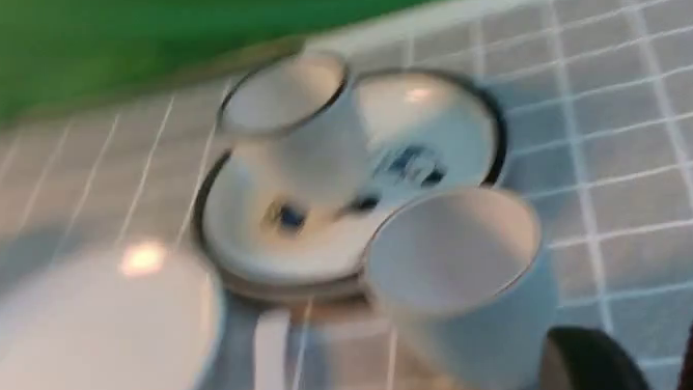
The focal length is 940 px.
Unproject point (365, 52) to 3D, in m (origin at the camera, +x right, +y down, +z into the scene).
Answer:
(0.013, -0.094, 0.617)

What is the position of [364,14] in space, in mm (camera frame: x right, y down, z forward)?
(13, -132, 680)

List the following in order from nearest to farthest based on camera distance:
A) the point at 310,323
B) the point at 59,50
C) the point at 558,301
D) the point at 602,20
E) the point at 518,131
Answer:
the point at 558,301 < the point at 310,323 < the point at 518,131 < the point at 602,20 < the point at 59,50

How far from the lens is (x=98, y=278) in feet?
1.624

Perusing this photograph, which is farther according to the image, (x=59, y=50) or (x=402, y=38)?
(x=59, y=50)

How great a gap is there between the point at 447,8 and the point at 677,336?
284 mm

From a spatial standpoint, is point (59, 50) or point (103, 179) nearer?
point (103, 179)

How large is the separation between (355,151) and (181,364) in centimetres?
13.9

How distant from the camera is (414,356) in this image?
42.5cm

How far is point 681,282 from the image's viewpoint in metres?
0.423

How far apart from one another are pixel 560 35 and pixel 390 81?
10.9 centimetres

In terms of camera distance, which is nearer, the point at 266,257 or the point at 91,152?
the point at 266,257

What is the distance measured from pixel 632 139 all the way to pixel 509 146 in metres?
0.061

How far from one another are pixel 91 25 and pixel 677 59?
444mm

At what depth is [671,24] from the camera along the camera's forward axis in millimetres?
544

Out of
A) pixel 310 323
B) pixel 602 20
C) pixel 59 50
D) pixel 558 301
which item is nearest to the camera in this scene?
pixel 558 301

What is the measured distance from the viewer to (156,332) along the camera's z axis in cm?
46.2

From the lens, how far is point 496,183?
1.574 feet

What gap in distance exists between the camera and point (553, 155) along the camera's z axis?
494 mm

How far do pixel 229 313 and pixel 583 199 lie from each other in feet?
0.599

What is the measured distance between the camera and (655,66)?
52.3 centimetres

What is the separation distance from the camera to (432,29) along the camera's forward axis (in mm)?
598

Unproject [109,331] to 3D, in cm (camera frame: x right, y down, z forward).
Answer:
(-11.8, 6.8, 46.9)
